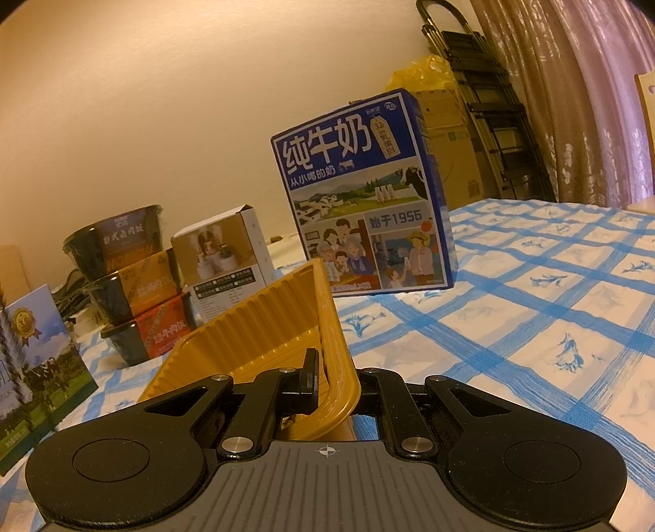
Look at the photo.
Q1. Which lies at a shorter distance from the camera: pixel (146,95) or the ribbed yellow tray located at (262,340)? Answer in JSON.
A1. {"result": "ribbed yellow tray located at (262,340)"}

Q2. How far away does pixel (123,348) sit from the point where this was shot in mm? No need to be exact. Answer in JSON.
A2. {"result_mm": 444}

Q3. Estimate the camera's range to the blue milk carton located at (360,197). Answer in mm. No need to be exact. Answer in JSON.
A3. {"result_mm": 423}

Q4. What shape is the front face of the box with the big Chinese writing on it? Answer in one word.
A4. Rectangular

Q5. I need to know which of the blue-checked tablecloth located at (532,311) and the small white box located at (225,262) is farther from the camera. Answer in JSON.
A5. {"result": "small white box"}

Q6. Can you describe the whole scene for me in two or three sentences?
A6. A dark robot gripper reaches over a table covered with a checked cloth, with a ribbed yellow-orange plastic container right by its jaws. Printed boxes and a stack of three dark-sided food tubs stand on the table. Behind them are a pale wall, a folded black ladder and a shiny curtain.

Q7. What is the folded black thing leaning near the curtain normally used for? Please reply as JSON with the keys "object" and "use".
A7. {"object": "folding step ladder", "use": "climbing up to reach high places"}

